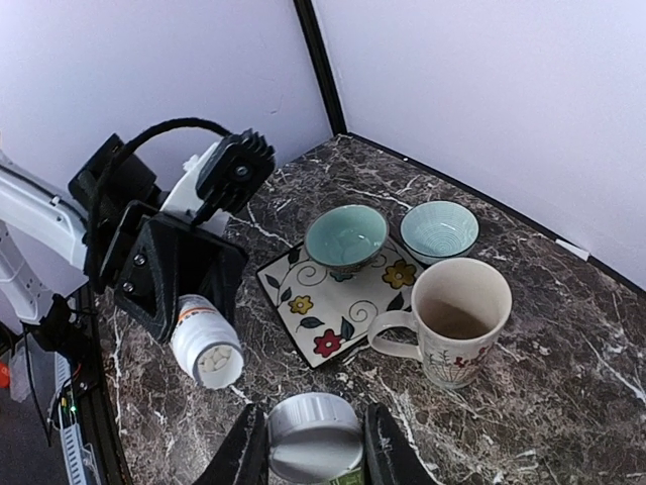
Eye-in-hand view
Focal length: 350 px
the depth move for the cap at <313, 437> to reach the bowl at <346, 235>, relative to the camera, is farther
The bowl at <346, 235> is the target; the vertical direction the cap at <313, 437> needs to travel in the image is up.
